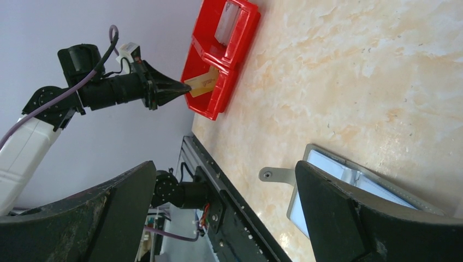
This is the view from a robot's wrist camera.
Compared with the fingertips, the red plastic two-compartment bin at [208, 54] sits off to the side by 1.7 in left.
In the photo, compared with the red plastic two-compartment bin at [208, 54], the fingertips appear lower.
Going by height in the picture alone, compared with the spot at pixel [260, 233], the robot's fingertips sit higher.
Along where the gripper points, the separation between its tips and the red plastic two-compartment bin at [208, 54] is 13.9 in.
